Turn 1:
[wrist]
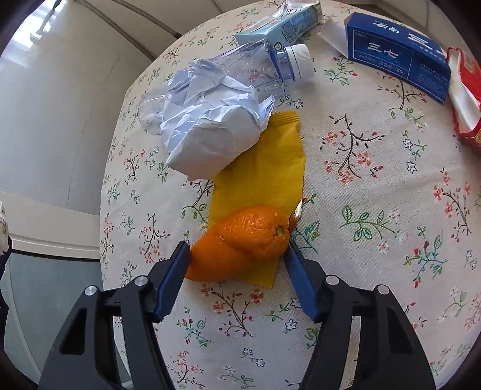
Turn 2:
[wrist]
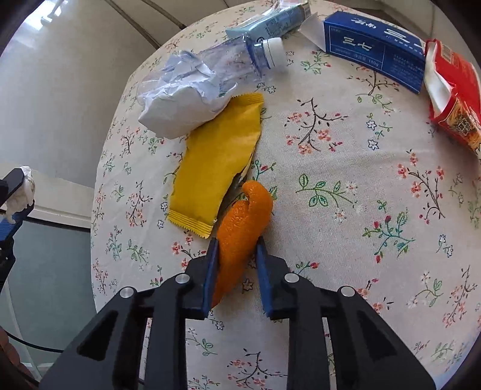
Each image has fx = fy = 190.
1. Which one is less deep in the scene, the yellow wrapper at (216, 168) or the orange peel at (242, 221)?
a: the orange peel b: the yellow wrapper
a
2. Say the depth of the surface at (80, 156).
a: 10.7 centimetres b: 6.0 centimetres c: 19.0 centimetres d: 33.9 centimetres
d
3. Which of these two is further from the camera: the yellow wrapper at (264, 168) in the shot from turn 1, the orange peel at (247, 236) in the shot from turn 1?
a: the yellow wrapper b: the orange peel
a
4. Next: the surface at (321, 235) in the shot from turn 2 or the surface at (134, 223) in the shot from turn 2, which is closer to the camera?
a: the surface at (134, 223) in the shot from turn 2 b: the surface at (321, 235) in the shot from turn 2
b
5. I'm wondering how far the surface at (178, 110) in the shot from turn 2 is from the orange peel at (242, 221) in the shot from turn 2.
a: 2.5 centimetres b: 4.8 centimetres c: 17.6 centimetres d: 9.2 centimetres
d
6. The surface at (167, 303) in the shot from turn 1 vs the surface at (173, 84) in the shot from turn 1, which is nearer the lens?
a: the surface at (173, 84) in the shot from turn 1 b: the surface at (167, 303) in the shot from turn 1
b
